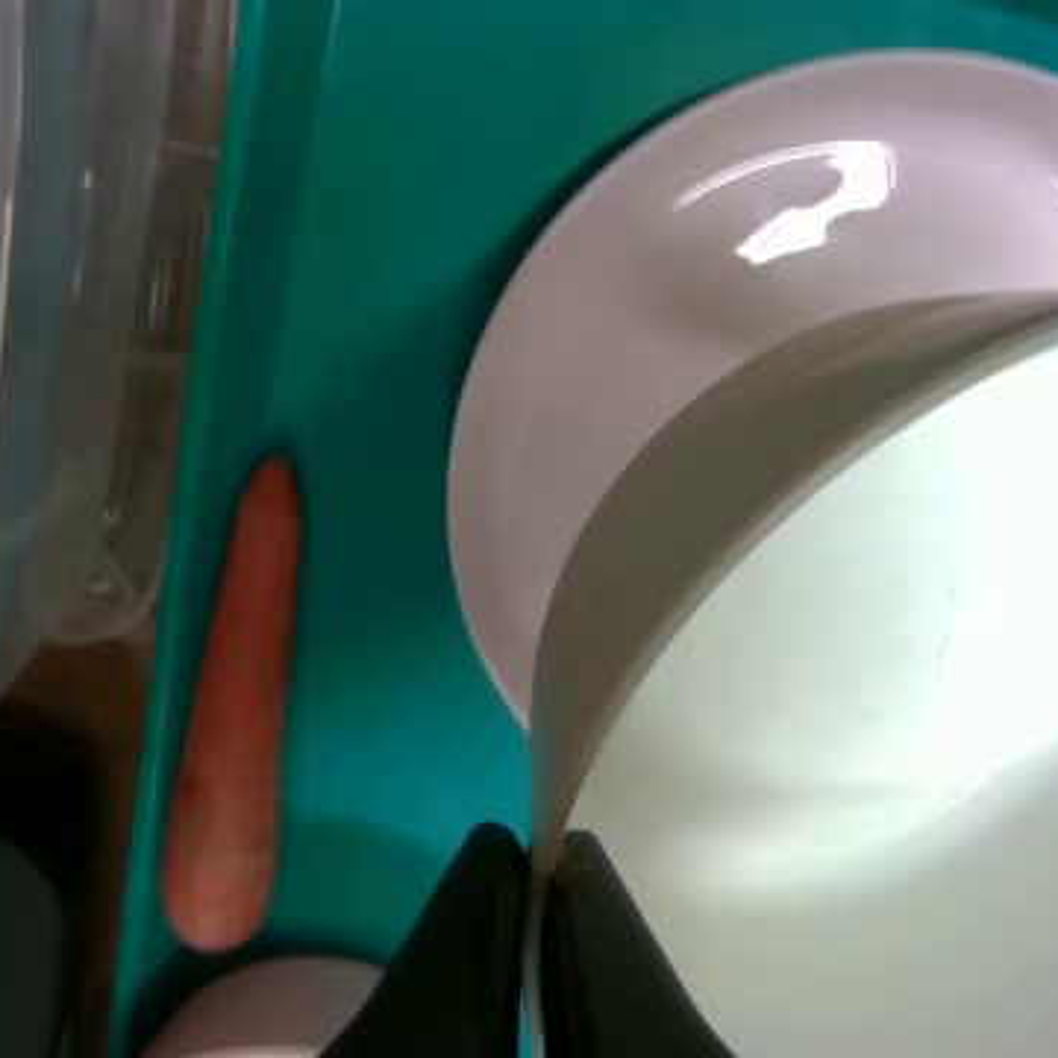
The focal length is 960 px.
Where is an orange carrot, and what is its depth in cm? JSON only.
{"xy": [221, 827], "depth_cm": 23.5}
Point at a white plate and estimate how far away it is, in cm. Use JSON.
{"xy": [889, 177], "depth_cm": 20.7}
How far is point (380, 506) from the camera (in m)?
0.235
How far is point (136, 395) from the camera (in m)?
0.221
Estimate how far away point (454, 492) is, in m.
0.216
